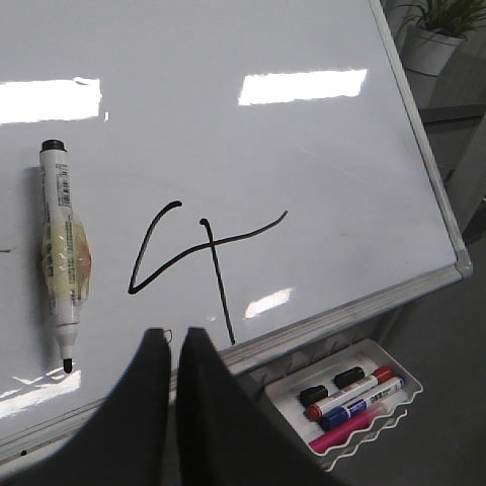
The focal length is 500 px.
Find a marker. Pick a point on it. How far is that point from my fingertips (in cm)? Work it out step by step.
Where the fingertips would meet: pixel (175, 364), depth ≈ 11.6 cm
Marker: pixel (66, 250), depth ≈ 28.7 cm
Ahead = object depth - fingertip depth = 28.7 - 11.6 = 17.1 cm
Right of the fingertips ≈ -6.4 cm
Down from the fingertips ≈ -1.7 cm
Total distance = √(ahead² + right² + down²) = √(17.1² + (-6.4)² + (-1.7)²) = 18.3 cm
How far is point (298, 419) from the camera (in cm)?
52.8
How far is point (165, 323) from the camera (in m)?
0.339
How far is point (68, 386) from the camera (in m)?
0.295
